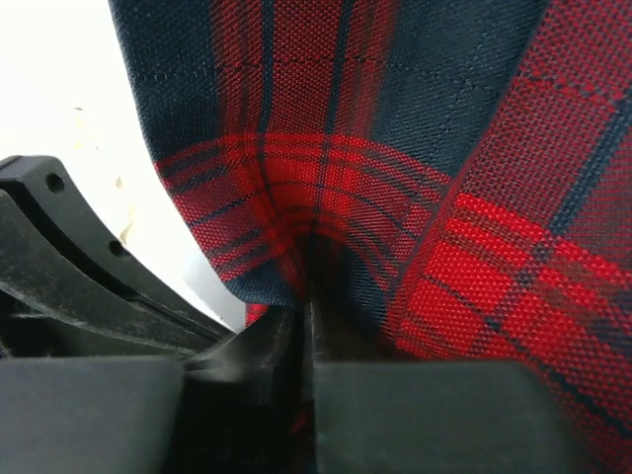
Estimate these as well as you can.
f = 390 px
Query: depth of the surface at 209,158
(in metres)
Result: 0.108 metres.
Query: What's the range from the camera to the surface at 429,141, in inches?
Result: 4.0 inches.
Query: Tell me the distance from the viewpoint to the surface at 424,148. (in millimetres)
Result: 103 millimetres.
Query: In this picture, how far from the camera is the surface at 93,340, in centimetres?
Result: 13.7 centimetres.
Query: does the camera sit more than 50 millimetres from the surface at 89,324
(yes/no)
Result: Yes.
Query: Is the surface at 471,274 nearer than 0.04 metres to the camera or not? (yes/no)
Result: No.
